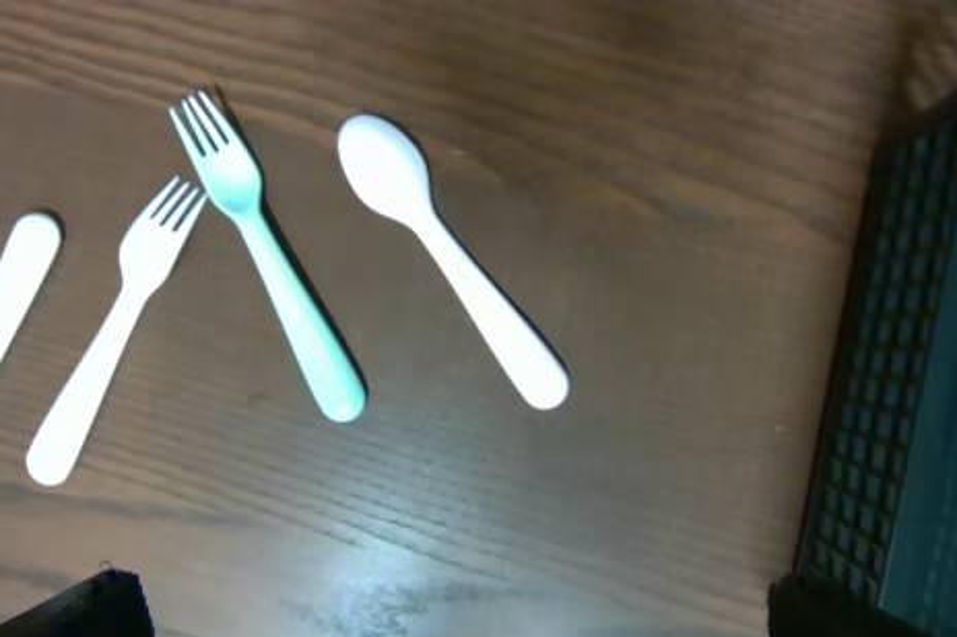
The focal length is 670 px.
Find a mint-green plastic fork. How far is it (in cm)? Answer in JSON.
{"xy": [213, 145], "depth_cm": 30.6}
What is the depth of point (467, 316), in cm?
31.1
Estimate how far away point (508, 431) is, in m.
0.314
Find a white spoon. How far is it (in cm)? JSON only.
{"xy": [384, 163], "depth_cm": 30.4}
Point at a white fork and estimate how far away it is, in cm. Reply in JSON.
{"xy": [163, 225], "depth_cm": 31.0}
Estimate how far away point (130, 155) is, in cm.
31.2
